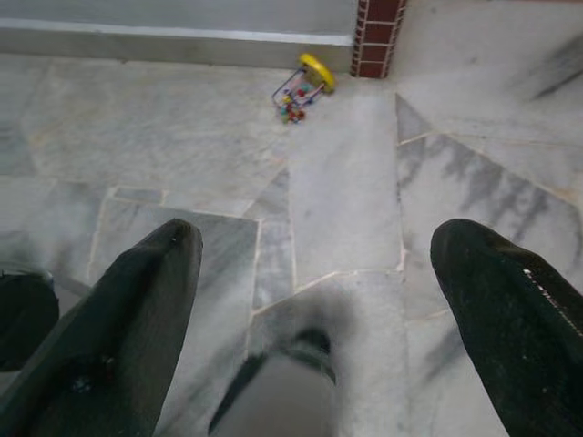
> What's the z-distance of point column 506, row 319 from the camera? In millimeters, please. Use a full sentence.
Seen from the camera, point column 506, row 319 lies at a depth of 70 mm.
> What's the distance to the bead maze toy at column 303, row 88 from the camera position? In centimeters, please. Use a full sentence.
The bead maze toy at column 303, row 88 lies at roughly 75.5 cm from the camera.
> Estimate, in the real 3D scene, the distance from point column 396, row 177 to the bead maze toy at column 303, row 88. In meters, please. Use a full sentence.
From point column 396, row 177 to the bead maze toy at column 303, row 88 it is 0.261 m.
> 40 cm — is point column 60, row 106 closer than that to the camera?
No.
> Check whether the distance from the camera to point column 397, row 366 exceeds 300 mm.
Yes.
